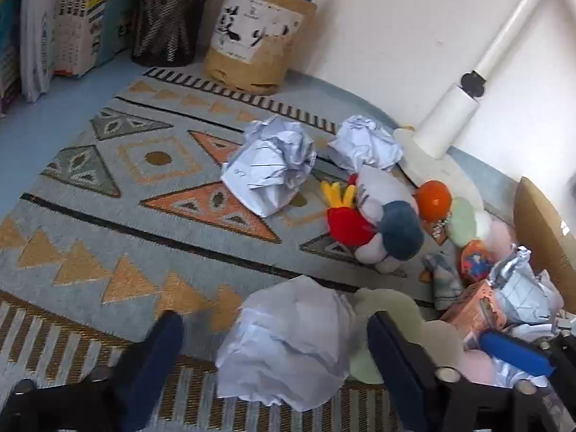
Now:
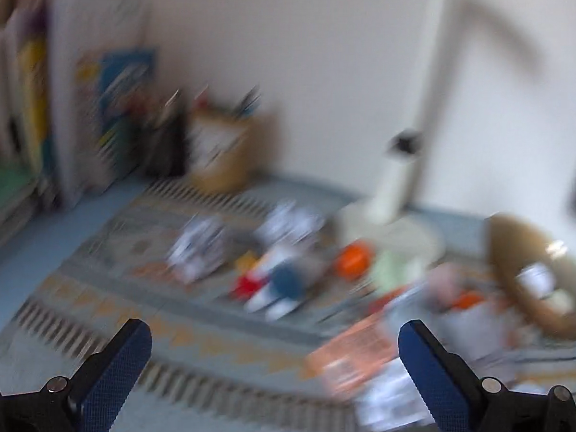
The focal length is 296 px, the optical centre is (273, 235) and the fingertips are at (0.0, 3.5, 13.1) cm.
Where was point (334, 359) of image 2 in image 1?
[465, 334]
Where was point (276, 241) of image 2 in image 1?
[362, 169]
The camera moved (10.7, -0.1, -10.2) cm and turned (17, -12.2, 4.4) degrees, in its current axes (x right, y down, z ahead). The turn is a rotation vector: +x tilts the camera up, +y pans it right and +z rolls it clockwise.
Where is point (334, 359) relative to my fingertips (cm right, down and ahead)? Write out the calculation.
Match in image 1: (465, 334)
Lens distortion: too large to triangulate
Depth: about 19.9 cm
Right of the camera: about 4.4 cm
Down from the camera: about 9.1 cm
Offset = (right, down, depth) - fingertips = (4.4, 9.1, 19.9) - (0.0, 3.5, 13.1) = (4.4, 5.6, 6.8) cm
Between the fingers? no
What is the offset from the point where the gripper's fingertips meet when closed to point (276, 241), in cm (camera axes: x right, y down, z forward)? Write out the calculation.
Match in image 1: (362, 169)
Lens distortion: small
Corrected for the turn = (362, 169) rotated by (-17, 12.2, -4.4) degrees = (431, 247)
Shift in x = 431 - 276 = 155 px
Pixels from centre = 431 - 273 = 158 px
Depth = (focal length * move right - pixels from centre * move ahead) / shift = (296 * 10.7 - 158 * (-10.2)) / 155 = (3167.2 - (-1611.6)) / 155 = 4778.8 / 155 = 30.8 cm
Right of the camera = (x - centre x) * depth / focal length = (276 - 273) * 30.8 / 296 = 0.3 cm
Down from the camera = (y - centre y) * depth / focal length = (241 - 235) * 30.8 / 296 = 0.6 cm
Offset = (right, down, depth) - fingertips = (0.3, 0.6, 30.8) - (0.0, 3.5, 13.1) = (0.3, -2.9, 17.7) cm
Between the fingers? no
